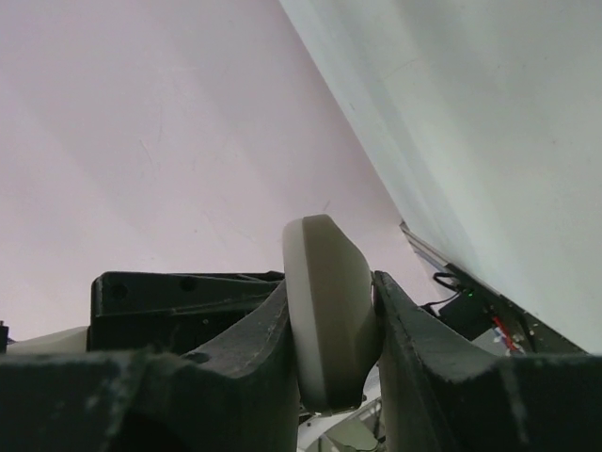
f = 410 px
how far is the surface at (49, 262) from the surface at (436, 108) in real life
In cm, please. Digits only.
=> 74.4
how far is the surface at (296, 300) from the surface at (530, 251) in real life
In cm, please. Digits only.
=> 32.6
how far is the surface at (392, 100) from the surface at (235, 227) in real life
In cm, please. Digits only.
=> 45.2
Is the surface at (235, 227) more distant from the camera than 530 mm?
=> yes
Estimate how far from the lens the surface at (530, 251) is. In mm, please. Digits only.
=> 347
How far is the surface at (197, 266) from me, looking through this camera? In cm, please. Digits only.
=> 82.1
